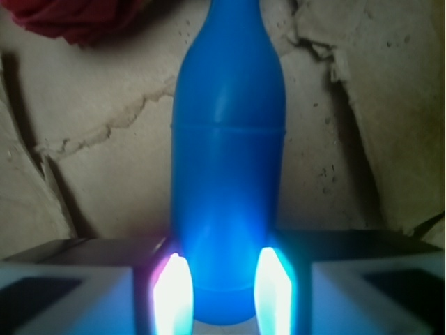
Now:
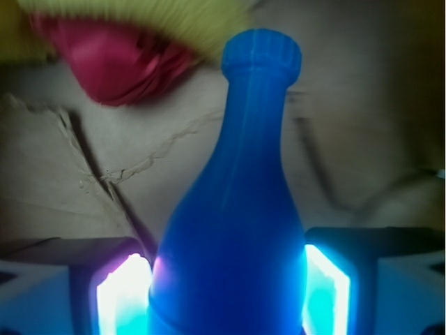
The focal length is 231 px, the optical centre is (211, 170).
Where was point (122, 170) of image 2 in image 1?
[66, 140]
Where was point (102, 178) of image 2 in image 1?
[37, 149]
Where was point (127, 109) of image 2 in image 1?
[80, 53]
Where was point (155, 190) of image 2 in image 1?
[110, 175]
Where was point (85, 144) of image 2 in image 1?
[19, 100]
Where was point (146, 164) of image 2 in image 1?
[100, 135]
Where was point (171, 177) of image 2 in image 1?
[135, 158]
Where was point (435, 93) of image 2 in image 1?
out of view
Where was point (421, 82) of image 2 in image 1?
out of view
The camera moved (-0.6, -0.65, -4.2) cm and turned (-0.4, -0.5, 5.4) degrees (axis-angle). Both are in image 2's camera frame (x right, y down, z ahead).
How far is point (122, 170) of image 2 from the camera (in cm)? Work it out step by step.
Match in image 1: (66, 140)
Lens distortion: too large to triangulate
Estimated depth ≈ 12.8 cm
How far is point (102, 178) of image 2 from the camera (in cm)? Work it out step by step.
Match in image 1: (37, 149)
Lens distortion: too large to triangulate
Estimated depth ≈ 12.7 cm
